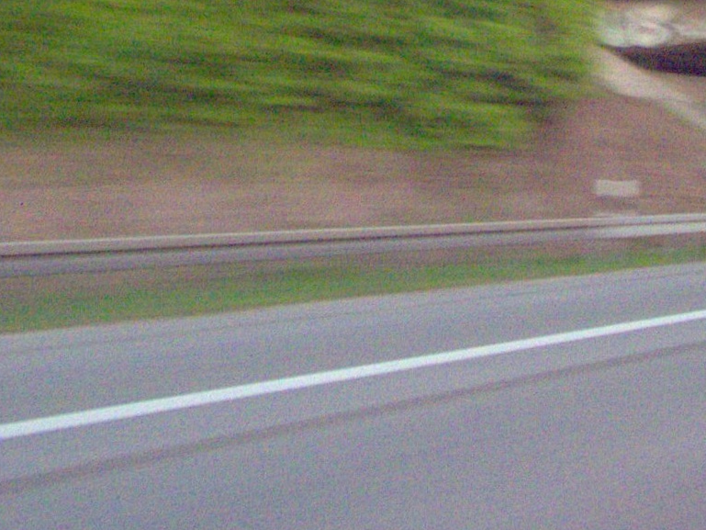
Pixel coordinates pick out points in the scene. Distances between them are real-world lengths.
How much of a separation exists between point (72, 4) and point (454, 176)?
7484mm

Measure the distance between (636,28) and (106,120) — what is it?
19.3 meters

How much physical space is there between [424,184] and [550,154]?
4.44 metres

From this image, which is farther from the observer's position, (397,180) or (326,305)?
(397,180)

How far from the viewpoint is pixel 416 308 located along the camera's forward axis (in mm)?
10015

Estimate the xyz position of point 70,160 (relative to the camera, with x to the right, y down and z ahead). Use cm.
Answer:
(-417, -155, 1456)

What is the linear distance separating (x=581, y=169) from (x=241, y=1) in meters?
8.90

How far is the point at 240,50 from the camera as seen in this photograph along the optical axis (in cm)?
1495

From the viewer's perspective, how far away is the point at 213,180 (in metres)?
15.3

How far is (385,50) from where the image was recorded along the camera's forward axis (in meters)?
18.2

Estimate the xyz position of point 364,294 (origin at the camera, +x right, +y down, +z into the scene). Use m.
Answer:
(0.16, 0.33, 10.90)

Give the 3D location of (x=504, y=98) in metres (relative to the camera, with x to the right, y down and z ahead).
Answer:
(3.72, -3.93, 22.00)

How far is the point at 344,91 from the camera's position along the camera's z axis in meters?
17.0

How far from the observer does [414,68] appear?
17.4 meters

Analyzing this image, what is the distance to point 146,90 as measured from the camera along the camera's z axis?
15096mm

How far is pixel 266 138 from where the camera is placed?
54.3 ft

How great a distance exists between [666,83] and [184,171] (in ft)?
69.2

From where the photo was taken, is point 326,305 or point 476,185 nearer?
point 326,305

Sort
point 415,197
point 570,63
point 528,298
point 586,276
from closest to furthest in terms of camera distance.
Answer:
point 528,298
point 586,276
point 415,197
point 570,63

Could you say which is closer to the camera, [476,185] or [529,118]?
[476,185]

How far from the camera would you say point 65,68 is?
15.3 m

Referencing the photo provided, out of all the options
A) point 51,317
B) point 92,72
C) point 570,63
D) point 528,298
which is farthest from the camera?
point 570,63

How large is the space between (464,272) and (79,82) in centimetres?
716
